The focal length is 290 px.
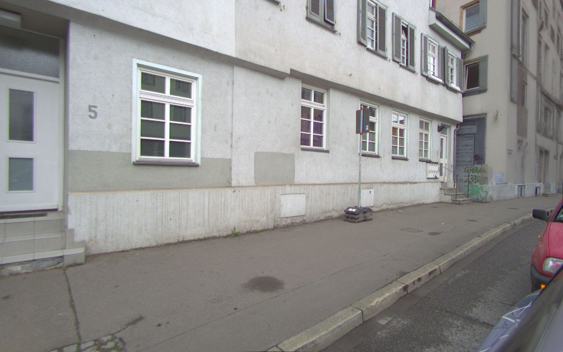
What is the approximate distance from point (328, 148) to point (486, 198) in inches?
389

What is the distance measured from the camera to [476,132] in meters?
13.7

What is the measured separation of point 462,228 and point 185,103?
6.88 m

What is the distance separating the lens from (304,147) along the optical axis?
7543 millimetres

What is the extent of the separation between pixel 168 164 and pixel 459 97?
13.3 metres

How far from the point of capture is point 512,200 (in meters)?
13.4

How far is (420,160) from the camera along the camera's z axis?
11.4 m

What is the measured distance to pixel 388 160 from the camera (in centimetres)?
1000

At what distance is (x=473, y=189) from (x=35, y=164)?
16.0 meters

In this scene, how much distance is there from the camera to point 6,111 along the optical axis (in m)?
5.53

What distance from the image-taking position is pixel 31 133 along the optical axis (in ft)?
15.7

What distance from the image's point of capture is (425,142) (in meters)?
11.9

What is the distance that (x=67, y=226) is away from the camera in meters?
4.24

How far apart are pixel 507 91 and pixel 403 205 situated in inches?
340

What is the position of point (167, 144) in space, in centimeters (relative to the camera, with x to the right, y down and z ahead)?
(-200, -49, 531)

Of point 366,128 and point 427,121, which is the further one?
point 427,121

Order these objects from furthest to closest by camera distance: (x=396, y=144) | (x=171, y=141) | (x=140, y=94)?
(x=396, y=144)
(x=171, y=141)
(x=140, y=94)

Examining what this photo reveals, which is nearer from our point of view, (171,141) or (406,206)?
(171,141)

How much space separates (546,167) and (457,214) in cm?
1255

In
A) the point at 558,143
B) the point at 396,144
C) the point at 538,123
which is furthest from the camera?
the point at 558,143

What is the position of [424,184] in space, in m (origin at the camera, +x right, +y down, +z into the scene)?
(5.78, 0.43, 11.49)

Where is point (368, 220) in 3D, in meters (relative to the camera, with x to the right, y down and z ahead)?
(2.40, 1.21, 7.69)

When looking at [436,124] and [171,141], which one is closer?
[171,141]
